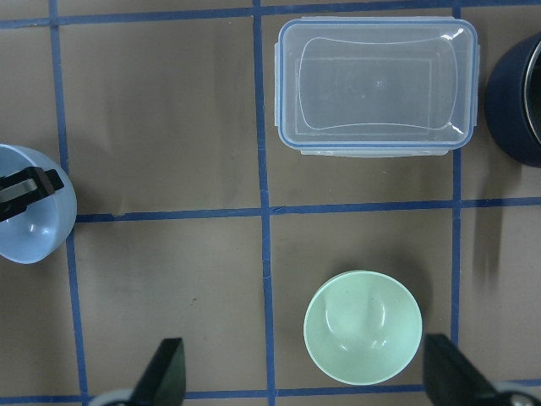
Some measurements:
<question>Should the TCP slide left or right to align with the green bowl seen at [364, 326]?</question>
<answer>right</answer>
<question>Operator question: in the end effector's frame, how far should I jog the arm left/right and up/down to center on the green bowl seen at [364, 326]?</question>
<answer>right by 10cm, down by 13cm</answer>
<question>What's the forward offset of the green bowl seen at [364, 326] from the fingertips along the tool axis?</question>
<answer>33cm</answer>
